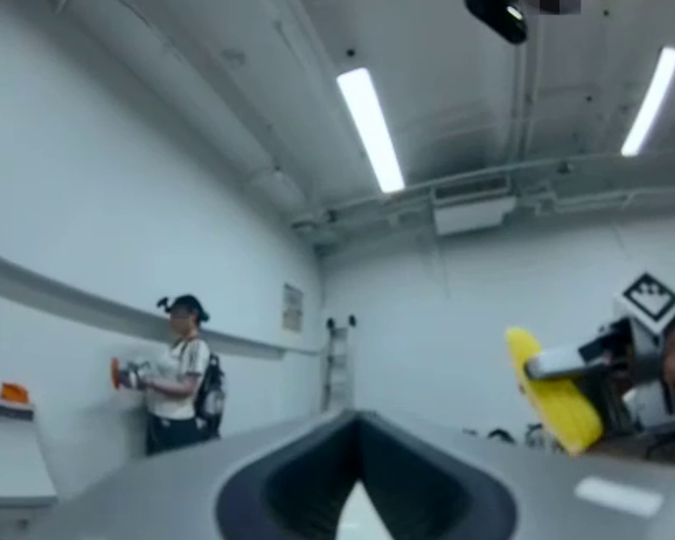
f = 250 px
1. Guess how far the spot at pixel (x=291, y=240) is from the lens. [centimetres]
350.3 cm
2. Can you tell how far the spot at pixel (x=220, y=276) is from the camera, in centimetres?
222.7 cm
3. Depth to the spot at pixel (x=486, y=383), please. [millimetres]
2631 mm
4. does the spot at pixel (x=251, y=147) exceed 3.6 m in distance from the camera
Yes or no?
no
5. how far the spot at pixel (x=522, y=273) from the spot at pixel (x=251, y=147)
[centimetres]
370.4 cm
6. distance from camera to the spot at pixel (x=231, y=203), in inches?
98.6 in
